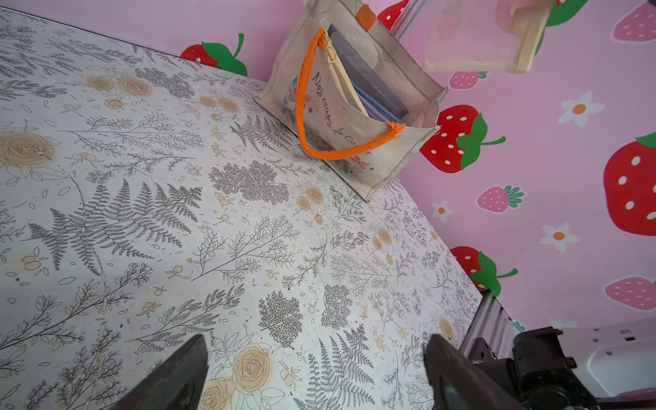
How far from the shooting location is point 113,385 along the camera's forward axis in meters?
0.18

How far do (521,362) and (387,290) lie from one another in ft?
0.67

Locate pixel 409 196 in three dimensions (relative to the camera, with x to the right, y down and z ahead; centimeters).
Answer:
(26.1, -4.3, 67.1)

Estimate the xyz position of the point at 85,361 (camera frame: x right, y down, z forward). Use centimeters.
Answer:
(-18.4, 10.9, 17.9)

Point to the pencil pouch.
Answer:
(479, 39)

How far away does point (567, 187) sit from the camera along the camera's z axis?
0.50m

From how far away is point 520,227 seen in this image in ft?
1.83

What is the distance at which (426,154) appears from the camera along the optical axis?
0.67 metres

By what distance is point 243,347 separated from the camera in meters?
0.24

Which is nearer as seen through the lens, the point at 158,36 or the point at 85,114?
the point at 85,114

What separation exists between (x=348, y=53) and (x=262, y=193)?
35.2cm

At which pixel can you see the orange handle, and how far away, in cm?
[301, 106], 39.7 cm

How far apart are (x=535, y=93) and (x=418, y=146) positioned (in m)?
0.36

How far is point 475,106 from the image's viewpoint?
0.58 meters

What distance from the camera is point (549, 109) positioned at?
1.632 ft

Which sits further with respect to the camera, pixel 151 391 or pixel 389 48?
pixel 389 48

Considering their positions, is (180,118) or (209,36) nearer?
(180,118)

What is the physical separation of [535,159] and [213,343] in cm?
70.9

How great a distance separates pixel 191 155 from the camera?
1.108 feet
